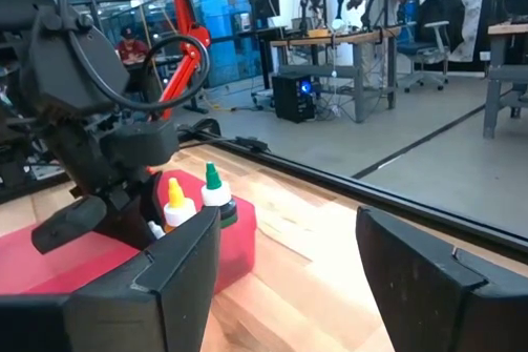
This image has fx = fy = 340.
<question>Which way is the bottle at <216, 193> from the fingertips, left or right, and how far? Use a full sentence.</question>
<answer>The arm's lateral step to align the jaws with the bottle at <216, 193> is 5.4 centimetres to the left.</answer>
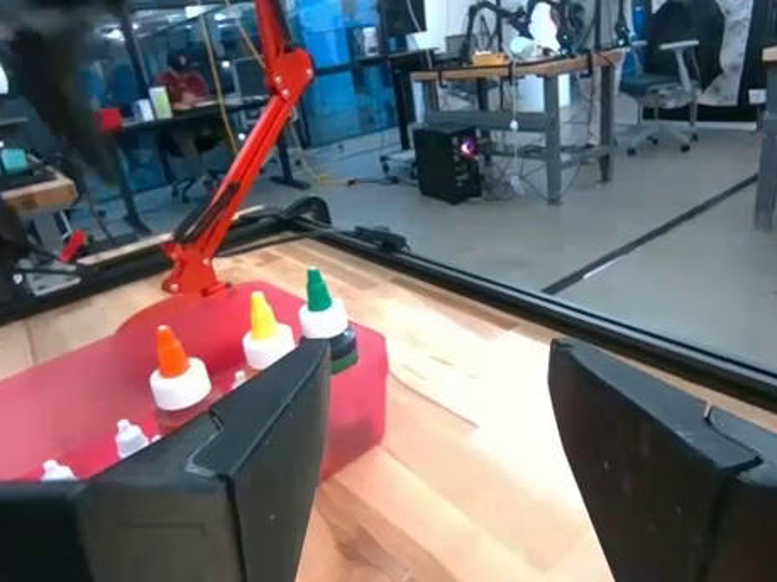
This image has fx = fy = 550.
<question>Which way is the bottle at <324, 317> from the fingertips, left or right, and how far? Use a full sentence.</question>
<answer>The arm's lateral step to align the jaws with the bottle at <324, 317> is 5.4 centimetres to the left.</answer>
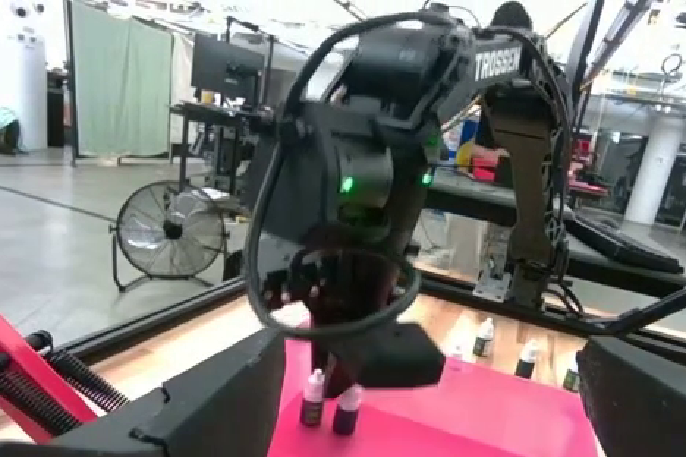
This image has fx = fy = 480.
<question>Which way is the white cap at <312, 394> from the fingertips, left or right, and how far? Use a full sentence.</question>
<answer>The arm's lateral step to align the jaws with the white cap at <312, 394> is 8.4 centimetres to the left.</answer>
